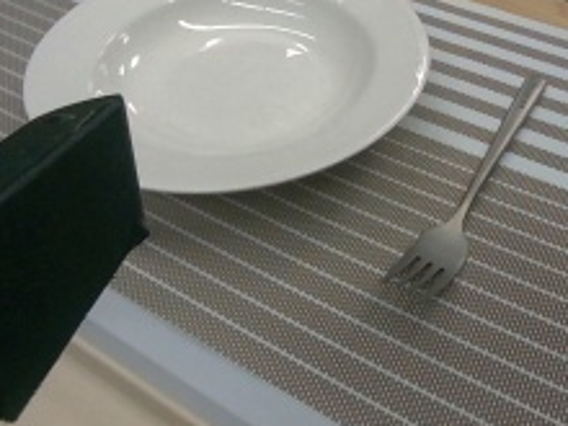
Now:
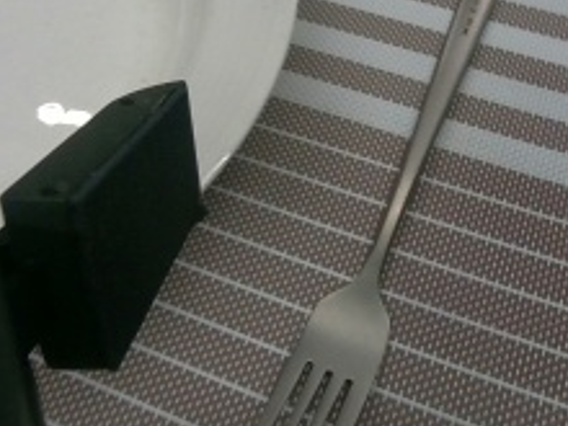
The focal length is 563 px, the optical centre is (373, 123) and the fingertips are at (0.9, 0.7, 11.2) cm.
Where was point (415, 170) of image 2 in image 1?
[486, 174]
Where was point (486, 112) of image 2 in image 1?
[532, 151]
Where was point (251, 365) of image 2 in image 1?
[378, 257]
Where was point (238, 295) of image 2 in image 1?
[373, 222]
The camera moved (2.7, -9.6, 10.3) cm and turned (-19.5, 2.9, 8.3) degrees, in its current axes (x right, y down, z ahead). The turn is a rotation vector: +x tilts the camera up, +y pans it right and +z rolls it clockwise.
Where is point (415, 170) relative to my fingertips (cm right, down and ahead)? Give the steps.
Same point in image 1: (486, 174)
Lens distortion: small
With the camera's turn undone = (486, 174) rotated by (19.5, -2.9, -8.3) degrees = (452, -35)
Disparity in y = -35 − 170 = -205 px
Pixels from centre = -35 − 123 = -158 px
Depth = (focal length × move down − pixels from centre × move ahead) / disparity = (563 × (-9.6) − (-158) × 10.3) / (-205) = (-5404.8 − (-1627.4)) / (-205) = -3777.4 / (-205) = 18.4 cm
Right of the camera = (x − centre x) × depth / focal length = (415 − 373) × 18.4 / 563 = 1.4 cm
Down from the camera = (y − centre y) × depth / focal length = (170 − 123) × 18.4 / 563 = 1.5 cm
From the fingertips = (right, down, depth) − fingertips = (1.4, 1.5, 18.4) − (0.9, 0.7, 11.2) = (0.5, 0.8, 7.2) cm
Would closing now pinch that exact spot? no
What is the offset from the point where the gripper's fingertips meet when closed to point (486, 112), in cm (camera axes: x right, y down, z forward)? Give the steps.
Same point in image 1: (532, 151)
Lens distortion: small
With the camera's turn undone = (532, 151) rotated by (19.5, -2.9, -8.3) degrees = (497, -66)
Disparity in y = -66 − 112 = -178 px
Pixels from centre = -66 − 123 = -189 px
Depth = (focal length × move down − pixels from centre × move ahead) / disparity = (563 × (-9.6) − (-189) × 10.3) / (-178) = (-5404.8 − (-1946.7)) / (-178) = -3458.1 / (-178) = 19.4 cm
Right of the camera = (x − centre x) × depth / focal length = (486 − 373) × 19.4 / 563 = 3.9 cm
Down from the camera = (y − centre y) × depth / focal length = (112 − 123) × 19.4 / 563 = -0.4 cm
From the fingertips = (right, down, depth) − fingertips = (3.9, -0.4, 19.4) − (0.9, 0.7, 11.2) = (3.0, -1.1, 8.2) cm
Would closing now pinch that exact spot? no
